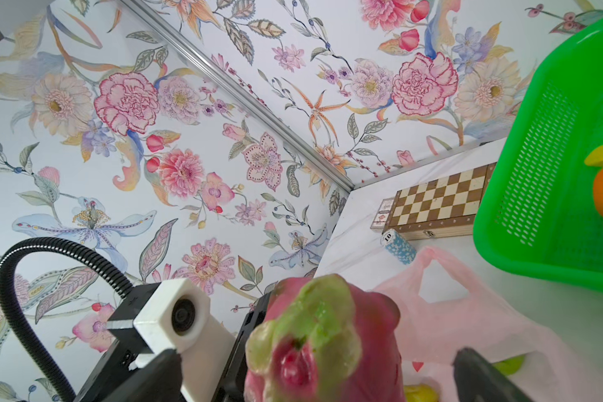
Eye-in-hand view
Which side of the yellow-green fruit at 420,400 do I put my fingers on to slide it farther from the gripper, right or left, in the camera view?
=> Left.
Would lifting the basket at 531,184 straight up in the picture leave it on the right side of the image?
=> Yes.
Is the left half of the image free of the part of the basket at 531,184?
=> Yes.
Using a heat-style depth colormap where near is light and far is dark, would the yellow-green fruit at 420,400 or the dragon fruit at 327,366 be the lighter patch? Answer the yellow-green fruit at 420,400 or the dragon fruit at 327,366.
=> The dragon fruit.
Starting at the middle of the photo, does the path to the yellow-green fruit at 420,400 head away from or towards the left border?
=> Away from.
